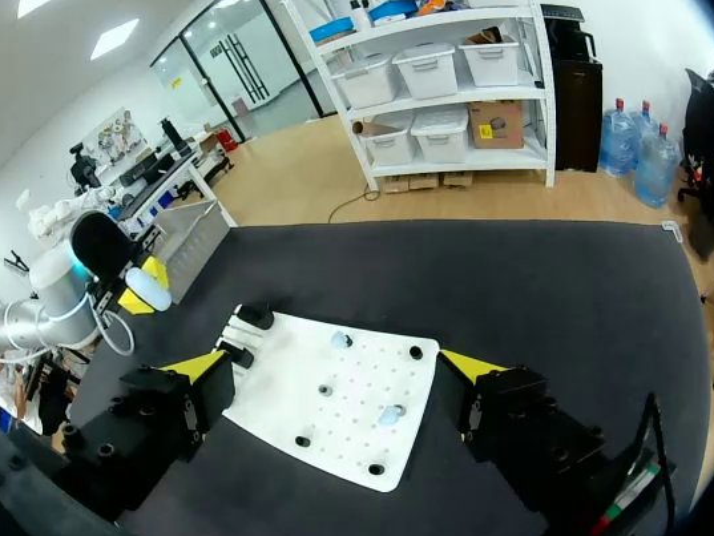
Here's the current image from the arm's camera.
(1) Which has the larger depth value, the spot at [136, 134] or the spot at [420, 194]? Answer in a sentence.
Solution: It's the spot at [136, 134].
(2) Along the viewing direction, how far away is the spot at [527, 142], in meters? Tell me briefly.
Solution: 1.36 m.
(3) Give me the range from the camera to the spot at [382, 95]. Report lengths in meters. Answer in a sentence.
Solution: It's roughly 1.26 m from the lens.
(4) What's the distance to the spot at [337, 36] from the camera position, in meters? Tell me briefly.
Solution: Somewhere near 1.08 m.
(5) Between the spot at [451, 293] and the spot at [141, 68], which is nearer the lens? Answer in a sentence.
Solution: The spot at [451, 293] sits closer.
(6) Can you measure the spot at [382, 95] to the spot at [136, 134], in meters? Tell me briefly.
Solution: approx 4.03 m
